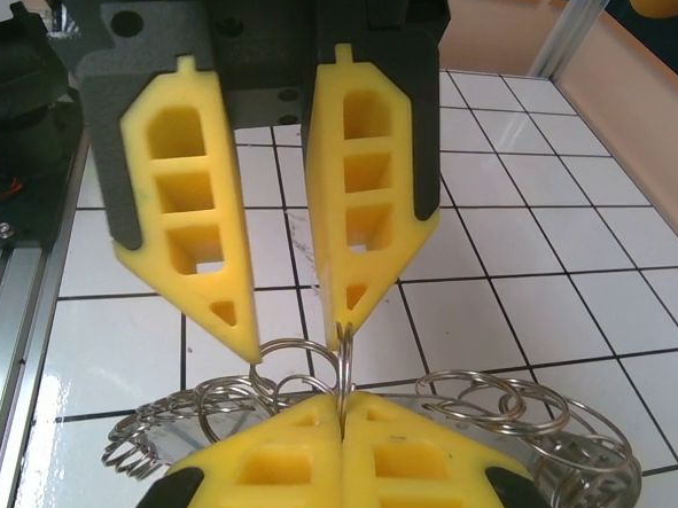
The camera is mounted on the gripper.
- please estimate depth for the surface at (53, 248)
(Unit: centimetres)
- About 38.9 cm.
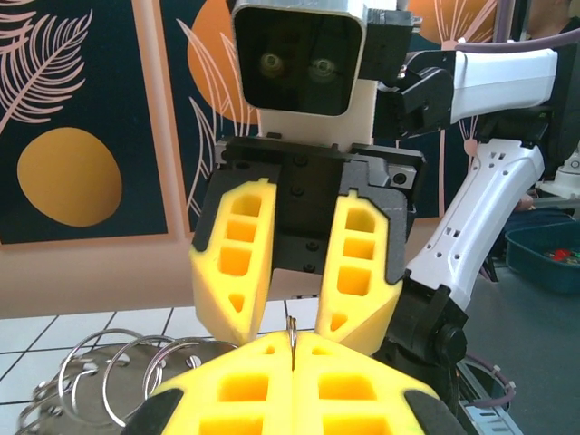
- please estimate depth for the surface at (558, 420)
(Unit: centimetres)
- About 39.7 cm.
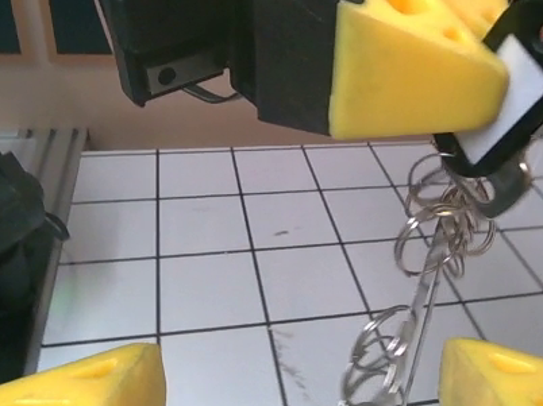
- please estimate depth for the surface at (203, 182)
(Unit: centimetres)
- About 67.2 cm.
